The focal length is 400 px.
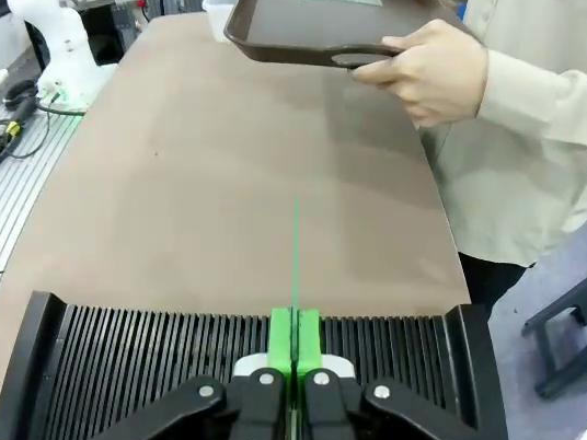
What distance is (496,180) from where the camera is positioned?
0.493m

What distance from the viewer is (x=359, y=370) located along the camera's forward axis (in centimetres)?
34.8

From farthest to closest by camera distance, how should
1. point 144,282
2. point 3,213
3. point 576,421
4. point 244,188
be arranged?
point 576,421 > point 3,213 > point 244,188 > point 144,282

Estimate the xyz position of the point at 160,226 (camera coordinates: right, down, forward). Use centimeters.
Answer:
(-17.0, 0.7, 48.3)

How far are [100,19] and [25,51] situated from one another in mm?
1439

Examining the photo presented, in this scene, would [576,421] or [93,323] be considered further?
[576,421]

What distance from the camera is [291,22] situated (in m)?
0.431

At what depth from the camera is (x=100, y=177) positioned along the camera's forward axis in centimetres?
54.6

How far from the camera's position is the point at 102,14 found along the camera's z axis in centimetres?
204.1

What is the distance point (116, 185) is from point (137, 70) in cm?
36.4

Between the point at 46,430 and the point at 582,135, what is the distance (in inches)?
22.61

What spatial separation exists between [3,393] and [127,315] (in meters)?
0.162

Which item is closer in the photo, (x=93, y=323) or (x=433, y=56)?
(x=433, y=56)

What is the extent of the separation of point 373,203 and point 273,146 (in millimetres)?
179

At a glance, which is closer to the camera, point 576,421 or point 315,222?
point 315,222

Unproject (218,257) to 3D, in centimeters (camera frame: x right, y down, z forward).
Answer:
(-8.8, 4.4, 45.2)

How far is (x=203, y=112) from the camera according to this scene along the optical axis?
2.119ft

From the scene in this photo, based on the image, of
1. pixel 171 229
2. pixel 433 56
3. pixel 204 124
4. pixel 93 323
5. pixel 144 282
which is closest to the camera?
pixel 433 56

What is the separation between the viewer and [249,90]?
68.6cm

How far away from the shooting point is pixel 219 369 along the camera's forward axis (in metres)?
0.346

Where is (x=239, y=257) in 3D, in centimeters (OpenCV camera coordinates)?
(-6.3, 4.4, 45.1)

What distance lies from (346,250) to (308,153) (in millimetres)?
178

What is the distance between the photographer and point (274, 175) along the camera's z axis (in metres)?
0.541
